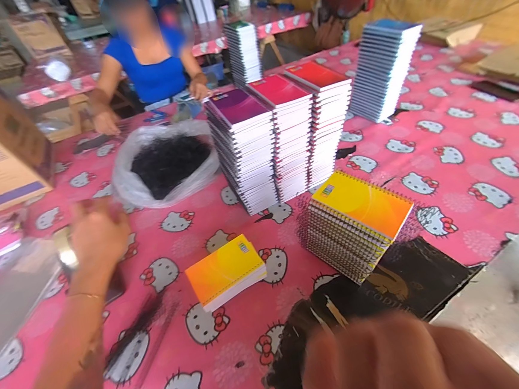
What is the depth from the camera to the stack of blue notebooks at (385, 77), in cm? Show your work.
Edge pixels: (395, 20), (363, 117)
Physical span across the line of sight ~ 35.4 cm
Span in the image = sqrt((395 - 363)**2 + (117 - 20)**2) = 102 px
Focal length ~ 220 px
Depth = focal length * physical span / span in the image = 220 * 35.4 / 102 = 76.4 cm
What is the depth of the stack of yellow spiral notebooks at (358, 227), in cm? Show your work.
Edge pixels: (378, 186), (327, 264)
Physical span across the line of sight ~ 17.6 cm
Span in the image = sqrt((378 - 327)**2 + (264 - 186)**2) = 93 px
Depth = focal length * physical span / span in the image = 220 * 17.6 / 93 = 41.6 cm
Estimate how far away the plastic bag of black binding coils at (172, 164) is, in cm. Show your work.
Edge pixels: (113, 164), (220, 164)
Physical span across the line of sight ~ 32.9 cm
Span in the image = 220 - 113 = 107 px
Depth = focal length * physical span / span in the image = 220 * 32.9 / 107 = 67.6 cm
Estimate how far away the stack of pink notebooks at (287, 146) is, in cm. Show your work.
Edge pixels: (271, 74), (305, 191)
Physical span across the line of sight ~ 30.6 cm
Span in the image = sqrt((305 - 271)**2 + (191 - 74)**2) = 122 px
Depth = focal length * physical span / span in the image = 220 * 30.6 / 122 = 55.2 cm
